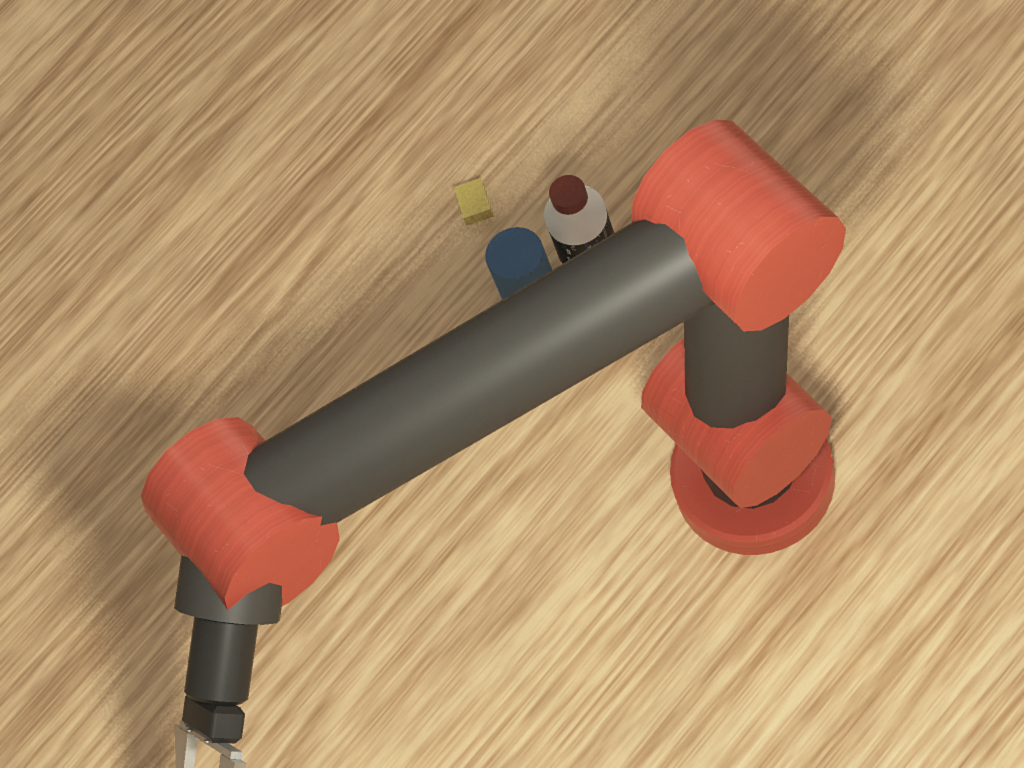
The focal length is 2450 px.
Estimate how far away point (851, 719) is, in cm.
187.0
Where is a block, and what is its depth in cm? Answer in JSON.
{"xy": [473, 201], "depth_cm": 212.2}
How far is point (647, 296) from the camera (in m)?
1.629
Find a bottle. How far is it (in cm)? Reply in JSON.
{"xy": [575, 217], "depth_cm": 200.0}
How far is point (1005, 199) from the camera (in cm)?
203.6
